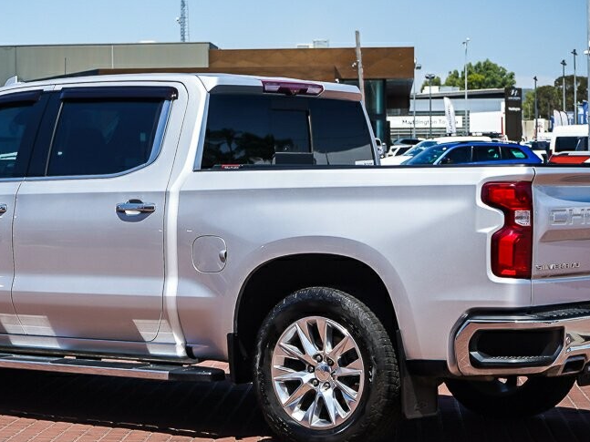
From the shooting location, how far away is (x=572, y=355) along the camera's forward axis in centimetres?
662

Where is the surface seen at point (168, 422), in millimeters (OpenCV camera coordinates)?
(-780, 1240, 8199)

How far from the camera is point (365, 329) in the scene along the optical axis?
22.6ft

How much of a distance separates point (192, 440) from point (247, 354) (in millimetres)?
616

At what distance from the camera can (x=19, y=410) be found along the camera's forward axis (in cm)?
862

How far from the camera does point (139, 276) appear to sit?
7.62 m

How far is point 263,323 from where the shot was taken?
290 inches

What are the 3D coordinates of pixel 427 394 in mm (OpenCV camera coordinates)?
(680, 893, 6945)

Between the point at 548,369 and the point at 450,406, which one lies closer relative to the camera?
the point at 548,369

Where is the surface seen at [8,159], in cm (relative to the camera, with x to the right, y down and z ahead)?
(-181, -39, 837)

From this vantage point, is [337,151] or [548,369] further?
[337,151]

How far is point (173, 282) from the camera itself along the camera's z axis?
296 inches

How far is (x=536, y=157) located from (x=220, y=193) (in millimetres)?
24898

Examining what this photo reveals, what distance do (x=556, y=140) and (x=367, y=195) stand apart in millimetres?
38692

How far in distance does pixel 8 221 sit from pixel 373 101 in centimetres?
5283

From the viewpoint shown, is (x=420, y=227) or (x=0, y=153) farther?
(x=0, y=153)

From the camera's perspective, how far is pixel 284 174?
725 centimetres

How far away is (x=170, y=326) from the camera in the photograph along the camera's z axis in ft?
24.9

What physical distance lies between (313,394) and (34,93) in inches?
107

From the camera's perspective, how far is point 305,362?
7.14 meters

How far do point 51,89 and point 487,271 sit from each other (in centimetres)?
320
